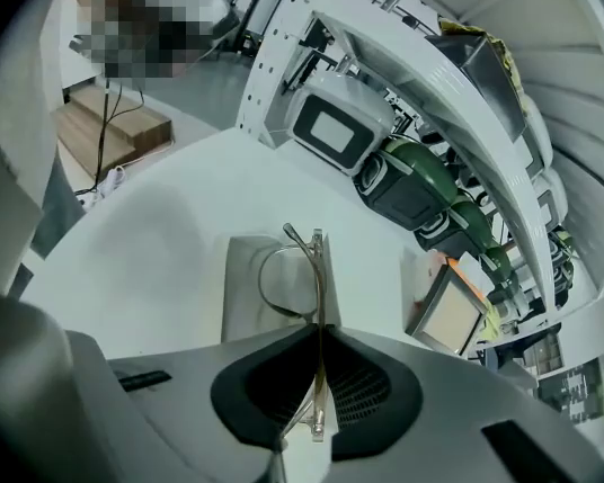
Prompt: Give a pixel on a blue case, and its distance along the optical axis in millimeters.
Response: can't see any blue case

Prompt: Could you estimate how far the grey case at column 242, row 294 is from the camera in millimeters? Roughly is fine. Just the number.
Response: 141

